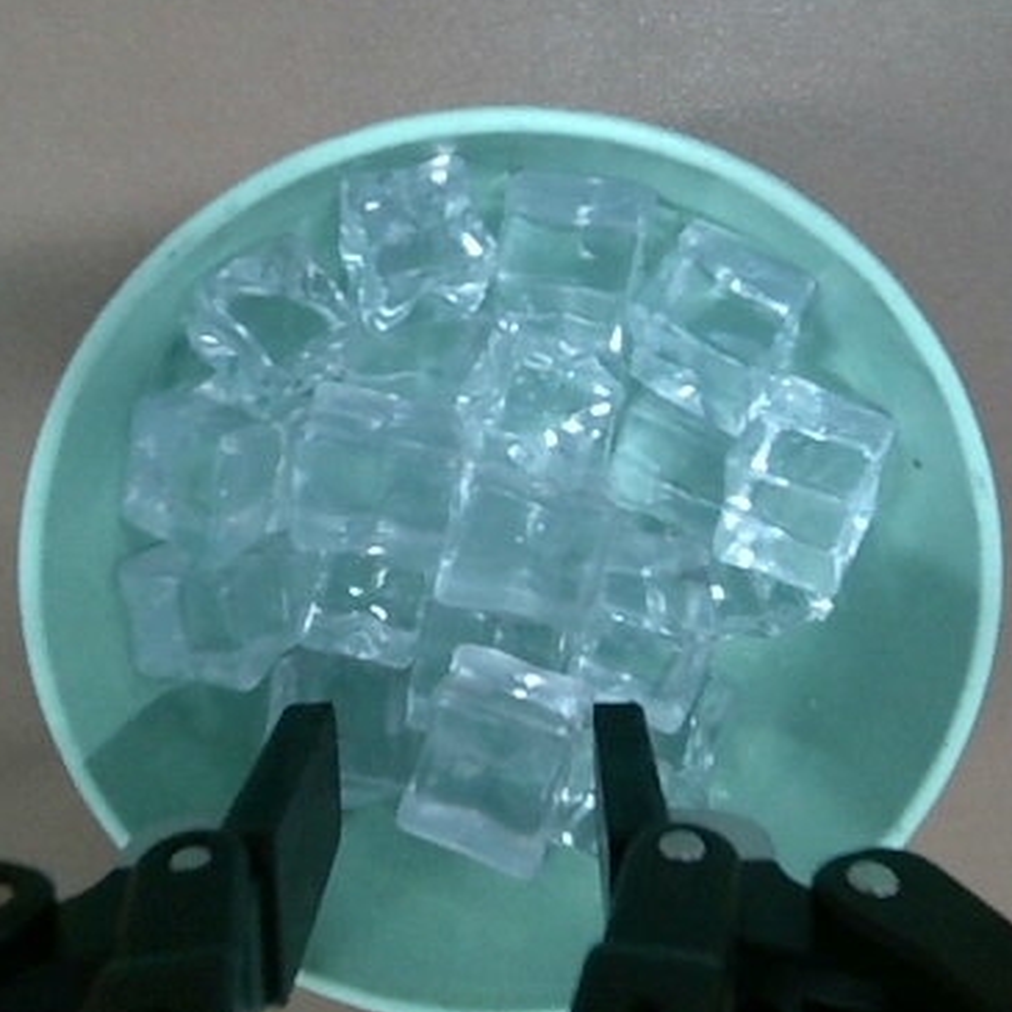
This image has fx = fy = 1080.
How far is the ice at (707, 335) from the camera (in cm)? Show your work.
True size ~ 2.6 cm
Edge pixels: (671, 400), (756, 251)
Apparent size = sqrt((756 - 671)**2 + (400 - 251)**2) = 172 px
Depth = focal length * true size / apparent size = 1080 * 2.6 / 172 = 16.3 cm
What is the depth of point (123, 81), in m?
0.185
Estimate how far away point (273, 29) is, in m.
0.183
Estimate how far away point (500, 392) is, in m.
0.164
